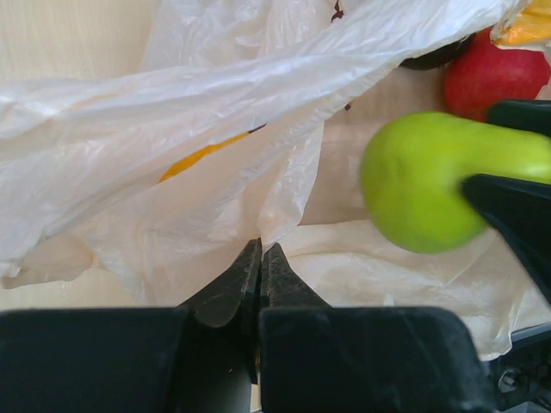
**Question:** Find the distance between the point at column 287, row 269 and the camera.
(A) 10.6 centimeters (B) 7.2 centimeters (C) 15.6 centimeters
**Answer:** A

**Question:** Need depth of the point at column 203, row 297 from the camera.
(A) 4.1 centimeters (B) 8.5 centimeters
**Answer:** B

**Question:** Using depth, how far is the point at column 287, row 119 from the point at column 337, row 162?
(A) 11.7 centimeters (B) 55.4 centimeters (C) 25.4 centimeters (D) 5.4 centimeters
**Answer:** A

**Question:** What's the depth to the point at column 337, row 162?
(A) 48.1 centimeters (B) 26.4 centimeters (C) 14.5 centimeters (D) 87.5 centimeters
**Answer:** B

**Question:** What distance separates the point at column 524, row 116 from the camera?
(A) 21.5 centimeters (B) 7.6 centimeters (C) 10.7 centimeters (D) 15.2 centimeters
**Answer:** D

**Question:** Distance of the point at column 169, row 112 from the lens?
(A) 6.3 centimeters (B) 10.0 centimeters (C) 15.8 centimeters (D) 4.0 centimeters
**Answer:** C

**Question:** Nearer to camera: the point at column 21, row 305, or the point at column 287, row 119?
(A) the point at column 287, row 119 (B) the point at column 21, row 305
**Answer:** A

